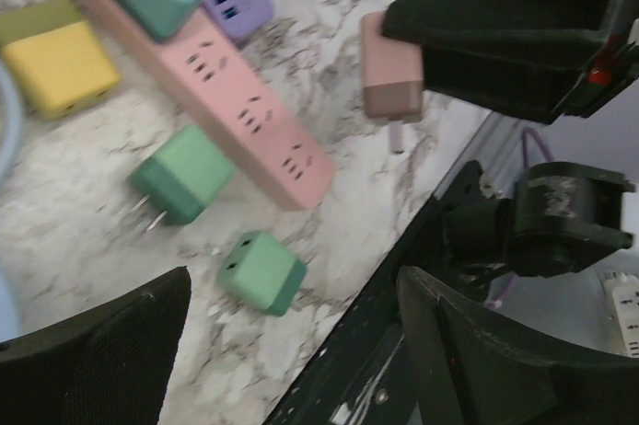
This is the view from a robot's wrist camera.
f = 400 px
**Question:** Sliding the pink power strip straight sideways out of the frame, which way is the shorter trip, left or right?
**Answer:** Left

**Question:** Suppose a robot must pull the pink power strip, not push it, so it ends up further off-centre in the image. Which side of the pink power strip should the gripper hold, right or left?
**Answer:** Left

**Question:** Would a line sliding down from the top of the photo reach the pink power strip before the teal plug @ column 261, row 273?
**Answer:** Yes

